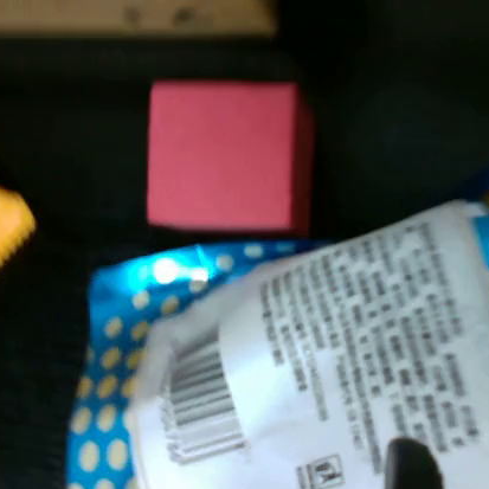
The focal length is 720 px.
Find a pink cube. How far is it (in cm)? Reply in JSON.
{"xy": [230, 166], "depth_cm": 20.0}
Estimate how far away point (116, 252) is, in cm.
23.0
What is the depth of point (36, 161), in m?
0.238
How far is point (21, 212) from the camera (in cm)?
23.5
